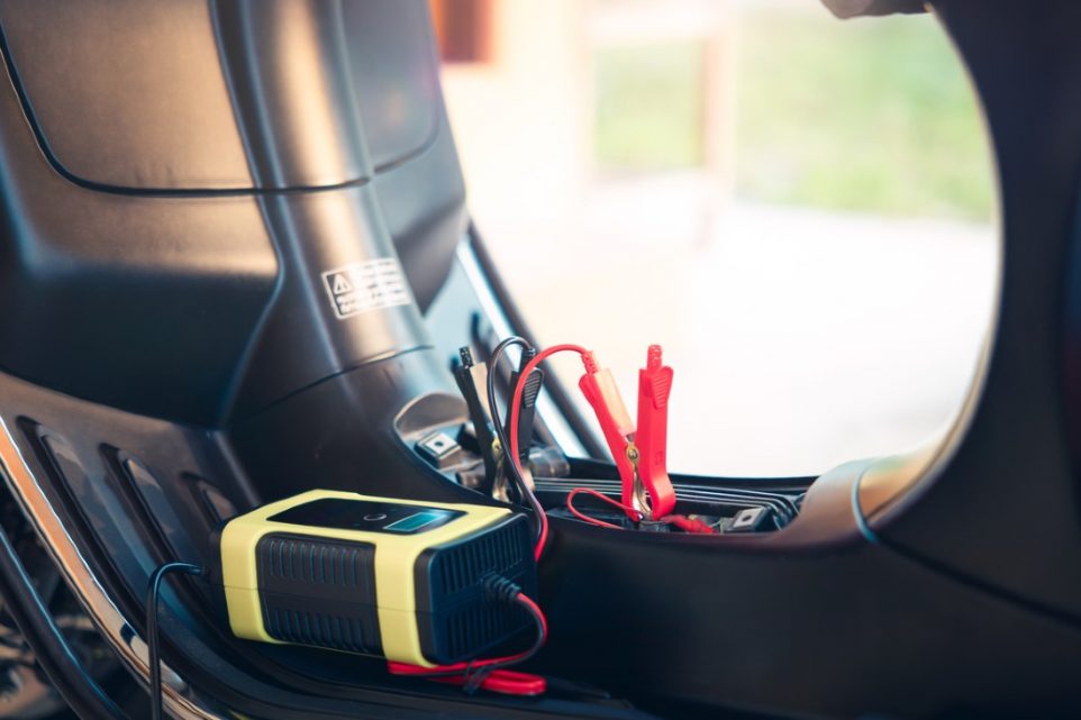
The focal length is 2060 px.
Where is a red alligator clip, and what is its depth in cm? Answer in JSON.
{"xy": [642, 441], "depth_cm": 94.1}
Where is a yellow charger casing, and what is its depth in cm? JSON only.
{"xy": [374, 575], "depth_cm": 87.8}
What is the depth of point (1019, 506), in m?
0.835
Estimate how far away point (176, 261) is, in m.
1.015
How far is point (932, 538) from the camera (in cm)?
85.0
